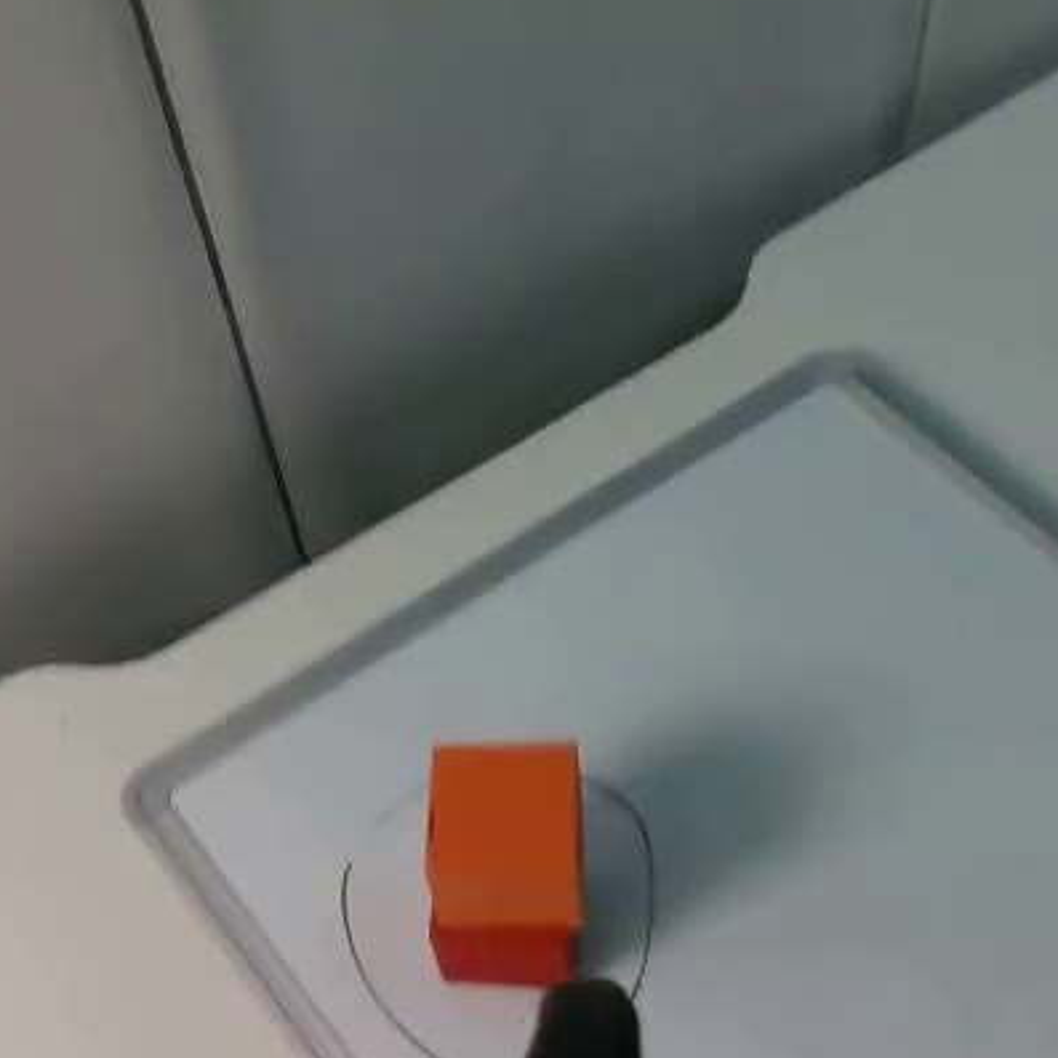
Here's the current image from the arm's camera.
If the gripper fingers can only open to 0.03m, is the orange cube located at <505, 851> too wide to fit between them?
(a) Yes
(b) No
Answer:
a
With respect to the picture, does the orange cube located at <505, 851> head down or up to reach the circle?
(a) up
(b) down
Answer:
b
